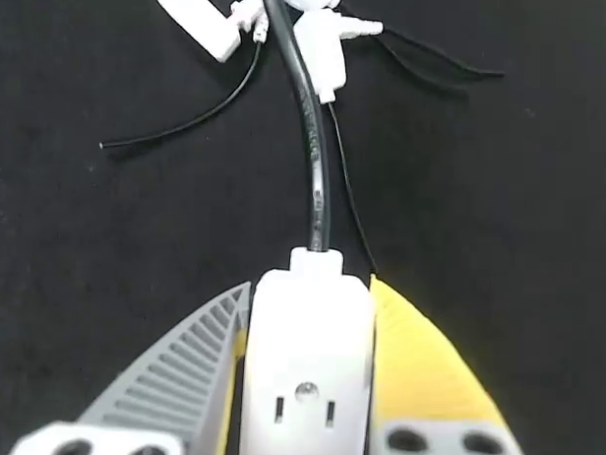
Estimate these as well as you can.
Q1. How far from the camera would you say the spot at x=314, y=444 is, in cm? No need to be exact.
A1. Around 11 centimeters.

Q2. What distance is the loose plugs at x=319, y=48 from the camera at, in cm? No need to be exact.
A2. Around 31 centimeters.

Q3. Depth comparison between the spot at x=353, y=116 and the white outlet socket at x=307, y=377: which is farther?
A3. The spot at x=353, y=116.

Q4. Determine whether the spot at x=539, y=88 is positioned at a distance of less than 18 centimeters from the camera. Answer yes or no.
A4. No.

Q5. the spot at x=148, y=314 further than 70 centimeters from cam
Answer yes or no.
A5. No.

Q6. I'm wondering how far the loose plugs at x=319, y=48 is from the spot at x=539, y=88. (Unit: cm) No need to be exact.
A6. Around 22 centimeters.

